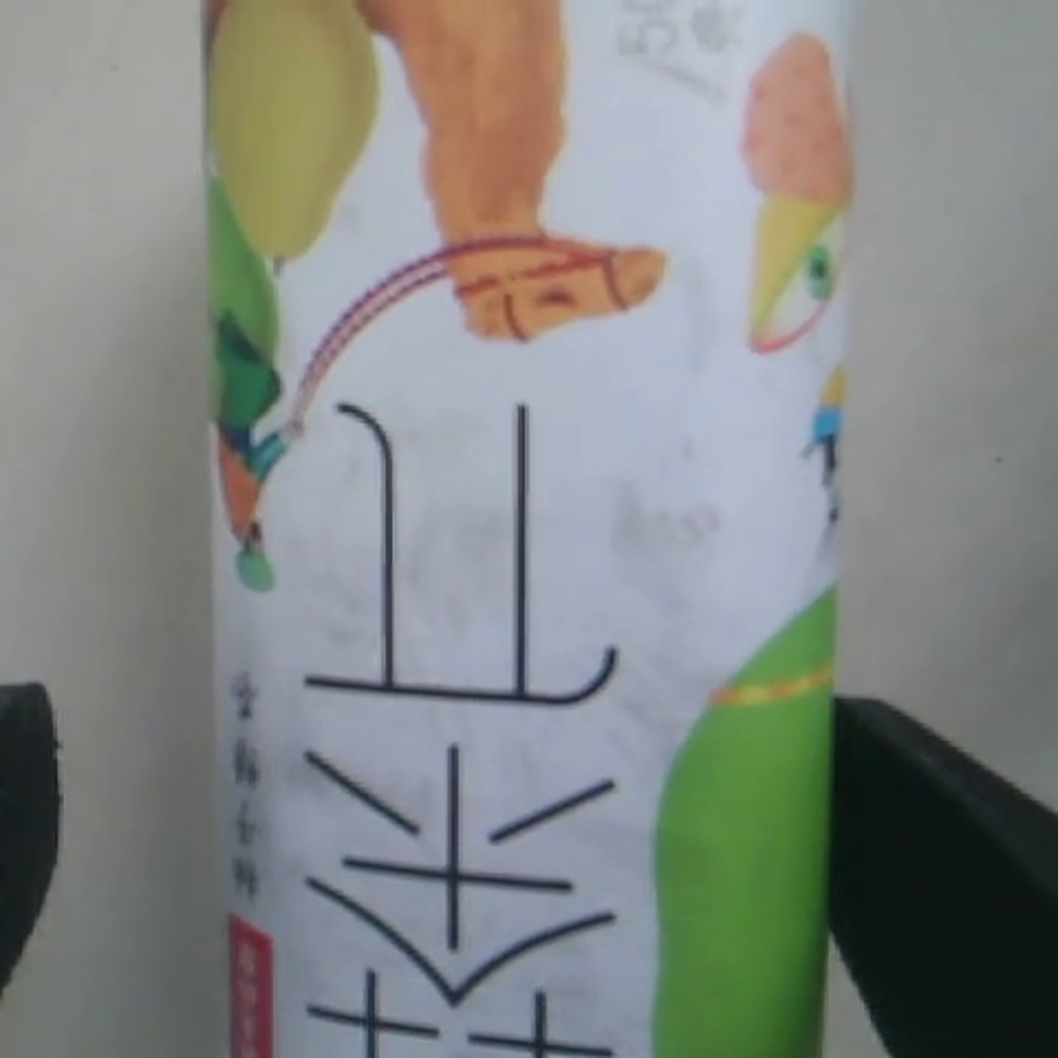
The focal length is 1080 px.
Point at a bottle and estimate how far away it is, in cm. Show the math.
Location: (530, 554)
Edge pixels: (214, 529), (836, 529)
Size in the image = 836 - 214 = 622 px
Actual size: about 5.7 cm
Depth = focal length * actual size / size in the image = 1080 * 5.7 / 622 = 9.9 cm
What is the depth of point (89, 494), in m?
0.173
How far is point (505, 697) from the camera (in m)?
0.093
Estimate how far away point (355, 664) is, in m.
0.096
